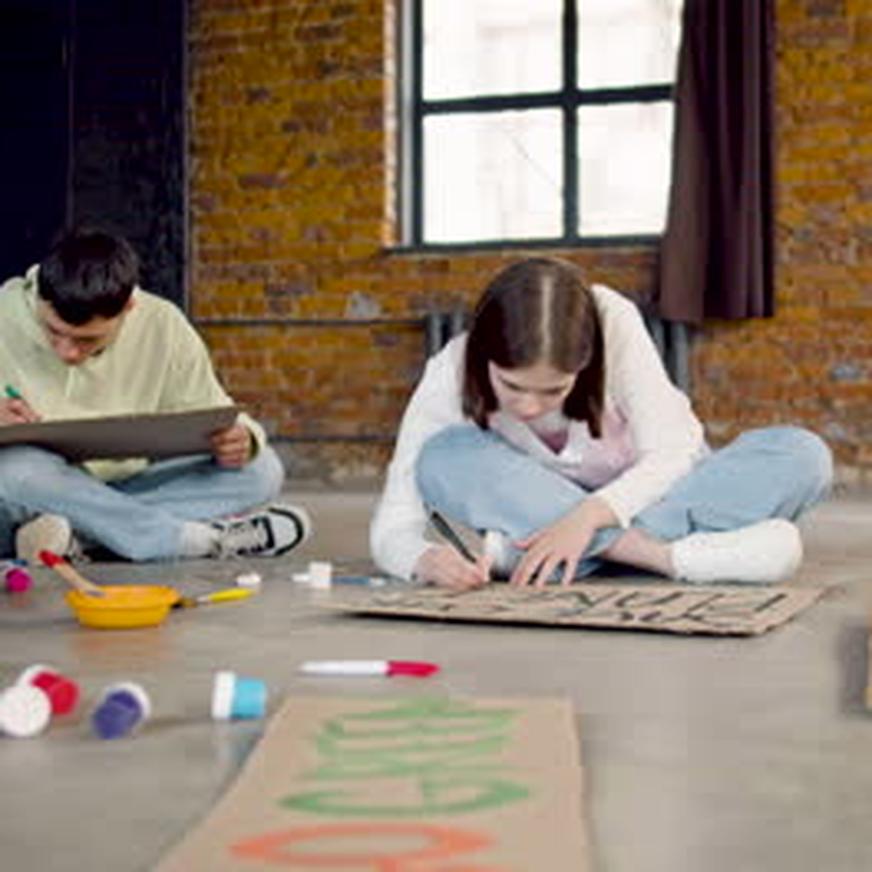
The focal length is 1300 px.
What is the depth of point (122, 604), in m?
1.71
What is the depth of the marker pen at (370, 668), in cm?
134.5
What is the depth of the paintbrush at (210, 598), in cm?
195.8
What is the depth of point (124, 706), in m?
1.11
